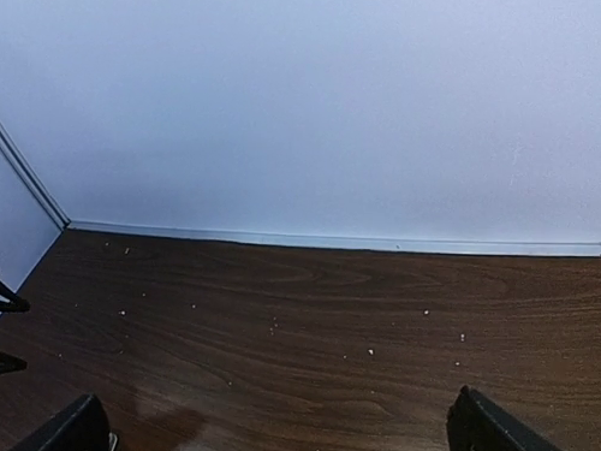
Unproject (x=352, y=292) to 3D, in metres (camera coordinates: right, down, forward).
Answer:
(0.072, 0.092, 0.550)

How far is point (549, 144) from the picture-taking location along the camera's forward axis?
1.338ft

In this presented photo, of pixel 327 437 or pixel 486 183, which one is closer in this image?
pixel 327 437

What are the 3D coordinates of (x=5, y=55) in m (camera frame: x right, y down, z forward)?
(-0.539, -0.308, 0.564)

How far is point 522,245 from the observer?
518mm

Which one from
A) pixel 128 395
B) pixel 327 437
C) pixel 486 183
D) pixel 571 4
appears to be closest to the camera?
pixel 571 4

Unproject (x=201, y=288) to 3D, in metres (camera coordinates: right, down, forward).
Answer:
(-0.156, 0.100, 0.630)

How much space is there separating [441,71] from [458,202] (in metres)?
0.187

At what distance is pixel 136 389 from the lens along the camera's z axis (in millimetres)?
515

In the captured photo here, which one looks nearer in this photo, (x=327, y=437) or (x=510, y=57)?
(x=510, y=57)

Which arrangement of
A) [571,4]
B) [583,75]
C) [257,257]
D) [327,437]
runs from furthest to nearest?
[257,257] > [327,437] > [583,75] > [571,4]

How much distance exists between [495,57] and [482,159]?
0.132 meters

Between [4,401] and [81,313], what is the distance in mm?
227

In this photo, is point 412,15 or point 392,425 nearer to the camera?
point 412,15

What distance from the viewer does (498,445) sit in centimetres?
7.3

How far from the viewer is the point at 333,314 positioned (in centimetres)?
53.3

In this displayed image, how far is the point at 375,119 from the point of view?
1.524 ft

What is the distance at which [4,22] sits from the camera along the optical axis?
503mm

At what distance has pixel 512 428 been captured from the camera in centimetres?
7.3

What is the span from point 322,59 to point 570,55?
0.271 meters

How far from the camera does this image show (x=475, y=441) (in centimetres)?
8.2

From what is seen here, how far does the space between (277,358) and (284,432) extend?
0.334ft

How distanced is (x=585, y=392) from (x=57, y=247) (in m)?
1.015
